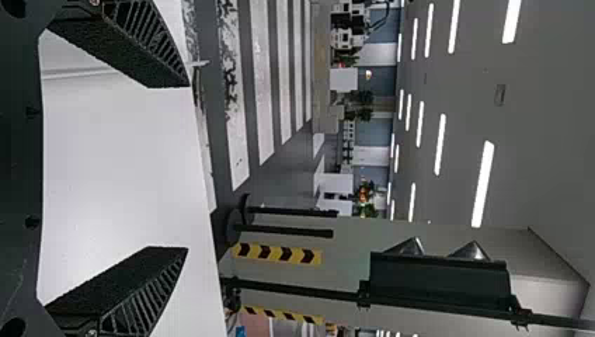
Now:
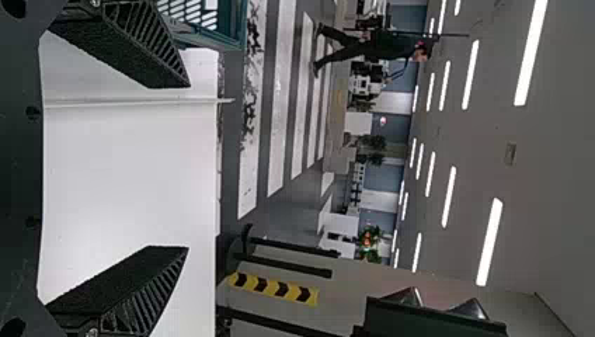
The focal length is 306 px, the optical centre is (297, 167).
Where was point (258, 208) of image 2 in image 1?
[252, 177]
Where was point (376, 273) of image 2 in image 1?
[375, 227]
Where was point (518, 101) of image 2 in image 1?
[507, 38]
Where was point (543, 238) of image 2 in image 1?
[536, 175]
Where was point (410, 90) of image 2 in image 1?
[393, 39]
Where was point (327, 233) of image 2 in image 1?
[323, 194]
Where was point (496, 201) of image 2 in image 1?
[487, 144]
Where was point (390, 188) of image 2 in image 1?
[381, 143]
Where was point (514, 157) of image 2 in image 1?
[504, 98]
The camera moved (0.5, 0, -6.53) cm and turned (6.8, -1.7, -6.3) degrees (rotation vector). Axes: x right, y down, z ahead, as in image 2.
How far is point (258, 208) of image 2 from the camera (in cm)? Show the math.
Same point in image 1: (252, 177)
Lens distortion: small
Corrected for the turn = (252, 177) rotated by (-6.8, 1.7, 6.3) degrees = (258, 209)
Disparity in y = 209 - 208 = 1 px, too small to triangulate
Depth by eye ≈ 320.9 cm
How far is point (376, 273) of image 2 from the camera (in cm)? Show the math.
Same point in image 1: (375, 227)
Lens distortion: small
Corrected for the turn = (375, 227) rotated by (-6.8, 1.7, 6.3) degrees = (378, 276)
Disparity in y = 276 - 273 = 3 px, too small to triangulate
Depth by eye ≈ 294.8 cm
